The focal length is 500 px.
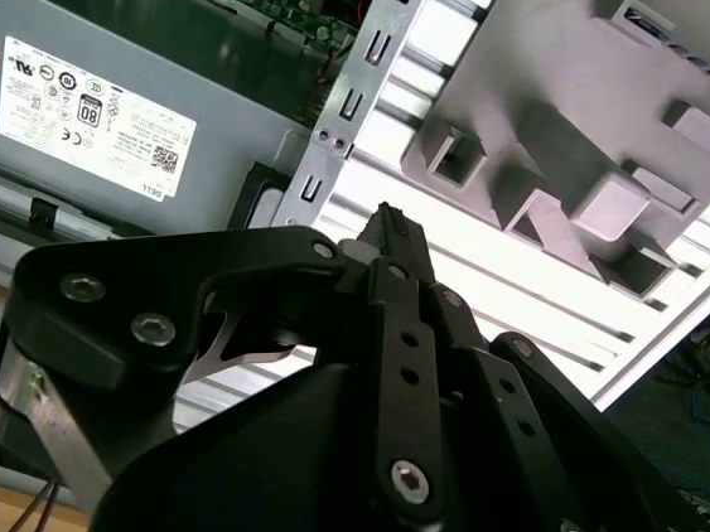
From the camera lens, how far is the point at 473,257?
0.412m

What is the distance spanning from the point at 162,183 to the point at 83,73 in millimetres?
51

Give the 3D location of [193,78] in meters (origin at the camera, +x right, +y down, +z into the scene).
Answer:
(-0.064, -0.074, 0.196)

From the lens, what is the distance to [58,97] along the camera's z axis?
0.203 metres

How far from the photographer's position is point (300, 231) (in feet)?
0.389

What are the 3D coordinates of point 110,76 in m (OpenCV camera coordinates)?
(-0.097, -0.075, 0.197)

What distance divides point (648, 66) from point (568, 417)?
311 mm

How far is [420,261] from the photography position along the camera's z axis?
13.7cm

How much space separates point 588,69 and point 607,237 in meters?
0.150

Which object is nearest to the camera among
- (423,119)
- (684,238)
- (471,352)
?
(471,352)

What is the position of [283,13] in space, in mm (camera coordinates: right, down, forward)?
(-45, -157, 308)

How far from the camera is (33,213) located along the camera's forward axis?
0.220 metres

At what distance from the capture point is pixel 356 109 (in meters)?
0.185

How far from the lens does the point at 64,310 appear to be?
0.071 meters

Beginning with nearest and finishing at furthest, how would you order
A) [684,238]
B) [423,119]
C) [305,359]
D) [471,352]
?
[471,352] < [423,119] < [684,238] < [305,359]

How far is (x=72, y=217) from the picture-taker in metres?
0.220

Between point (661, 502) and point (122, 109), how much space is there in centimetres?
21.7

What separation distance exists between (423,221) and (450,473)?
33.2 centimetres

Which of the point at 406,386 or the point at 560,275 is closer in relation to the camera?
the point at 406,386

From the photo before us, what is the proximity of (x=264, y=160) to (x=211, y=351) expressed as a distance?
0.130m

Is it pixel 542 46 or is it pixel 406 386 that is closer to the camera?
pixel 406 386

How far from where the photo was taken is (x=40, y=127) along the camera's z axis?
0.687 feet

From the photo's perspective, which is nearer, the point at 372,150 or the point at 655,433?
the point at 372,150
